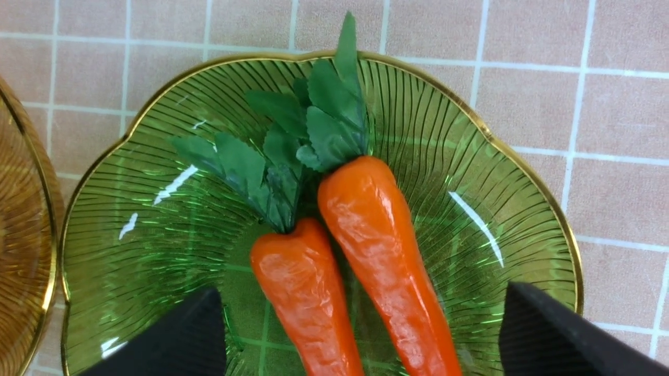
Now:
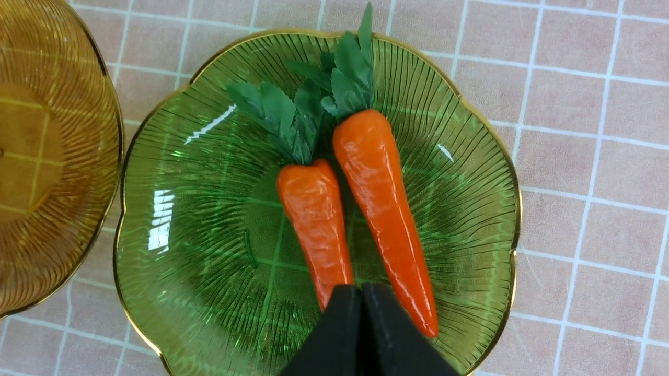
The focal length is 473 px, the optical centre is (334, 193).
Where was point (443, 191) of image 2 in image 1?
[471, 247]
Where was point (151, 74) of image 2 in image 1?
[91, 114]
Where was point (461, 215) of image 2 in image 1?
[498, 279]
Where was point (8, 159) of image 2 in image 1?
out of view
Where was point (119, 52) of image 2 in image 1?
[50, 89]
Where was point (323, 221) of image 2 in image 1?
[314, 308]
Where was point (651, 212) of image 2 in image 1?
out of view
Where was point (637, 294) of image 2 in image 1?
out of view
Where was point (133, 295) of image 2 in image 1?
out of view
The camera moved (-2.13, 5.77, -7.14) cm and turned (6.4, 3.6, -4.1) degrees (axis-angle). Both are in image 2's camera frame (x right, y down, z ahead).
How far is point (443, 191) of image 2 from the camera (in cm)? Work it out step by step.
Same point in image 1: (471, 247)
Lens distortion: small
Corrected for the turn = (471, 247) rotated by (-6.4, -3.6, 4.1) degrees = (436, 309)
Disparity in y = 309 − 191 = 118 px
Pixels from centre = 309 − 193 = 116 px
Depth = (focal length × move down − pixels from centre × move ahead) / disparity = (473 × 5.77 − 116 × (-7.14)) / 118 = (2729.21 − (-828.24)) / 118 = 3557.45 / 118 = 30.1 cm
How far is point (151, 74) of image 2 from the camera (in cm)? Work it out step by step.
Same point in image 1: (91, 114)
Lens distortion: small
Corrected for the turn = (91, 114) rotated by (-6.4, -3.6, 4.1) degrees = (61, 147)
Disparity in x = 61 − 151 = -90 px
Pixels from centre = 61 − 334 = -273 px
Depth = (focal length × move right − pixels from centre × move ahead) / disparity = (473 × (-2.13) − (-273) × (-7.14)) / (-90) = (-1007.49 − 1949.22) / (-90) = -2956.71 / (-90) = 32.9 cm
